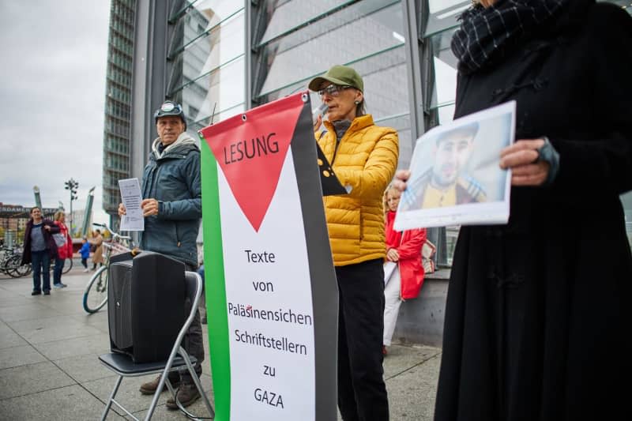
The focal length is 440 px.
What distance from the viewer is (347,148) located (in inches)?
88.2

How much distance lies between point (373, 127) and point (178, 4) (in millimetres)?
9093

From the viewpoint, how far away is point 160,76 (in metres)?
9.67

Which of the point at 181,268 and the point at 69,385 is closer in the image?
the point at 181,268

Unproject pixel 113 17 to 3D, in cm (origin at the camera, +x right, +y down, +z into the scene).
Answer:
(-618, -588, 1350)

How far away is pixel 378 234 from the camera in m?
2.21

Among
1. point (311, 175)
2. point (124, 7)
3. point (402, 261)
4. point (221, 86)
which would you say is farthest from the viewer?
point (124, 7)

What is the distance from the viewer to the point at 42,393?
3.48m

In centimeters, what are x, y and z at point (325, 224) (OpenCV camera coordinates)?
(4, 5, 162)

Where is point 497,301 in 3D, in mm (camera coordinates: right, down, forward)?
(484, 243, 1183)

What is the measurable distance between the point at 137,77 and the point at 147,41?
32.5 inches

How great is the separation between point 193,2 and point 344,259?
29.5ft

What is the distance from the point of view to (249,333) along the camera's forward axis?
1.85 metres

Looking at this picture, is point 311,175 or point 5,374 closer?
point 311,175

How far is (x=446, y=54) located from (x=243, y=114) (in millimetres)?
3957

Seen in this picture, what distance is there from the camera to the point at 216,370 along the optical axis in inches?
80.0

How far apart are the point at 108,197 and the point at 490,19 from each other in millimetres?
13022

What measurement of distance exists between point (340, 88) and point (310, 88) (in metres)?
0.16

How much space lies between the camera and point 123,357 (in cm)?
263

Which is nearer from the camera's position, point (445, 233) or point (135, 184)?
point (135, 184)

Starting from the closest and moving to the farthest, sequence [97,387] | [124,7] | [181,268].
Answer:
1. [181,268]
2. [97,387]
3. [124,7]

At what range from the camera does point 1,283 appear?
12398 millimetres

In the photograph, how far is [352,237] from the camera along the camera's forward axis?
2.10 m
